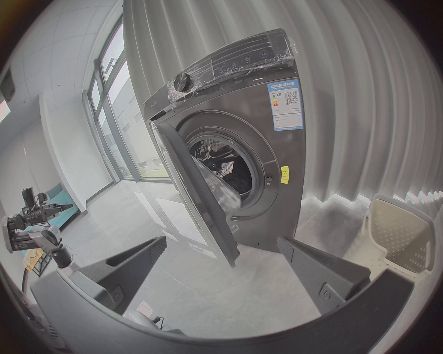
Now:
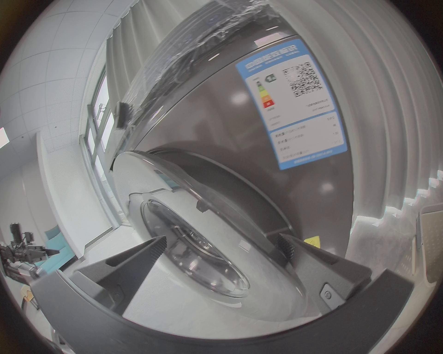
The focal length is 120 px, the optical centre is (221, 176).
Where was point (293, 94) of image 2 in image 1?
[286, 103]
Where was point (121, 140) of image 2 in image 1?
[179, 99]
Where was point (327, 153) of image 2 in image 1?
[294, 128]
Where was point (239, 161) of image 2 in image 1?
[258, 124]
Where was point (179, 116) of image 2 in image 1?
[233, 97]
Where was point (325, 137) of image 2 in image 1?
[294, 122]
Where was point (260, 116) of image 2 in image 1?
[271, 108]
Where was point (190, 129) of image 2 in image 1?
[238, 105]
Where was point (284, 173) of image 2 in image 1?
[275, 132]
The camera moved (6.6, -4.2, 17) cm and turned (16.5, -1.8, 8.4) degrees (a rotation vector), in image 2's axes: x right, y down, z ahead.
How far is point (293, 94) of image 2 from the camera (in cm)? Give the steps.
In image 1: (286, 103)
Lens distortion: too large to triangulate
Estimated depth ≈ 7.7 cm
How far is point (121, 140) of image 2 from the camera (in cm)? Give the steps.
In image 1: (179, 99)
Lens distortion: too large to triangulate
Estimated depth ≈ 20.5 cm
